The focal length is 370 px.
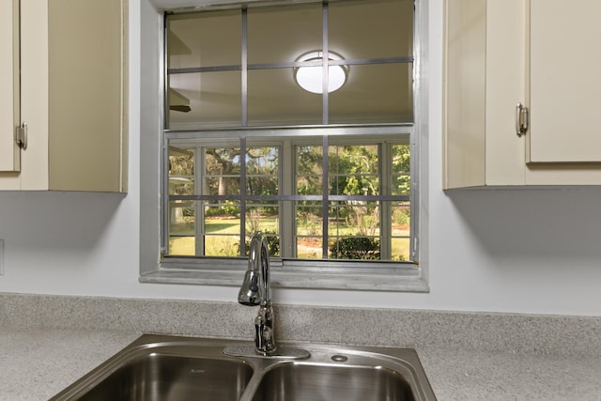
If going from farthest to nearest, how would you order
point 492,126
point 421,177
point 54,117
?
point 421,177
point 54,117
point 492,126

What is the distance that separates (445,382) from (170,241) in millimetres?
1081

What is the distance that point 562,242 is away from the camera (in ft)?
3.70

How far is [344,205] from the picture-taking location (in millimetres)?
1519

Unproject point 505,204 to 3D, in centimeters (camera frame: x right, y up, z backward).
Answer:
(63, -1, -115)

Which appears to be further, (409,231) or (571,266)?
(409,231)

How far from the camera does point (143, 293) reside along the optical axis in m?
1.31

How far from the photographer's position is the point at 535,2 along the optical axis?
0.80 metres

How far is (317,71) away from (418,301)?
923 millimetres

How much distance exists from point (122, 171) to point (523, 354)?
1406 mm

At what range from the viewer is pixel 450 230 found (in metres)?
1.17

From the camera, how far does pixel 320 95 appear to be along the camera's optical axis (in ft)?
4.86

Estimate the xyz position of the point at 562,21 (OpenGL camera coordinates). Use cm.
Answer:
(56, 38, -79)

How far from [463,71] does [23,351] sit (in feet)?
4.87

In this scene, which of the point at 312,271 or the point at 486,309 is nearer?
the point at 486,309

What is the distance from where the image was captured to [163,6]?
1405mm

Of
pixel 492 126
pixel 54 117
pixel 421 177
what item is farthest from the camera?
pixel 421 177

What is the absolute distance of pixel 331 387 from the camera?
108cm

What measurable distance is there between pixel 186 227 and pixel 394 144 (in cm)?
91

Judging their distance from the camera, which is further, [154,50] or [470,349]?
[154,50]

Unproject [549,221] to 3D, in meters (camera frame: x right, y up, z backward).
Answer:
(0.75, -0.06, -1.13)

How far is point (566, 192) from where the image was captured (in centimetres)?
112

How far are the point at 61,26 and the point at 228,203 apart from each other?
80cm
